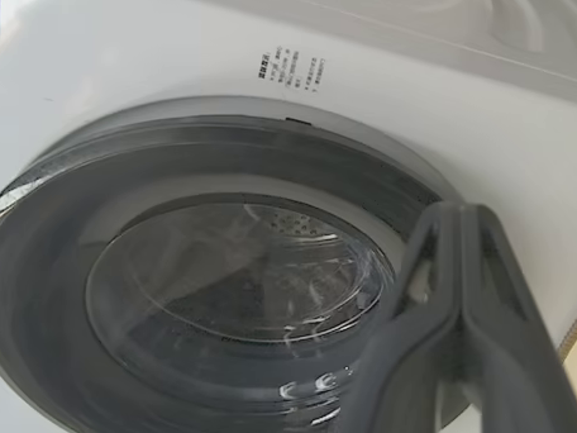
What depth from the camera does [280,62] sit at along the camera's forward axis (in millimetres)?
447

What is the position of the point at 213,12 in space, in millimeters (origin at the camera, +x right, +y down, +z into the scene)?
(-51, -138, 430)

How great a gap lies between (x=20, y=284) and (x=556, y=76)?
45.8cm

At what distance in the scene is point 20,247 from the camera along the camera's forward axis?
0.53 metres

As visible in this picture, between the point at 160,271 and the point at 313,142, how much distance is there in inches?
9.18

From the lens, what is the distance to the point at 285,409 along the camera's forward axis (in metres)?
0.71

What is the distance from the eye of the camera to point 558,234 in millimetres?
522

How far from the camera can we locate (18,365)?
0.61 meters

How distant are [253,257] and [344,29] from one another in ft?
0.86

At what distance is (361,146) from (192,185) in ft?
0.43

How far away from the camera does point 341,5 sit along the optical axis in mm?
468

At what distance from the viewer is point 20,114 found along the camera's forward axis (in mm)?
500

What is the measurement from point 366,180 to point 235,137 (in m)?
0.10

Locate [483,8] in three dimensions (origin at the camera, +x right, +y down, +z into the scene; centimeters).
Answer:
(17.8, -19.1, 53.7)

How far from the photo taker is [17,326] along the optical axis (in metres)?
0.59

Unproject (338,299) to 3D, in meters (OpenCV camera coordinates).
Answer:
(0.054, 0.087, 0.675)

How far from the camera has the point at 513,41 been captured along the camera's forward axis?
494 millimetres

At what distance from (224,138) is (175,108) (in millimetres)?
49
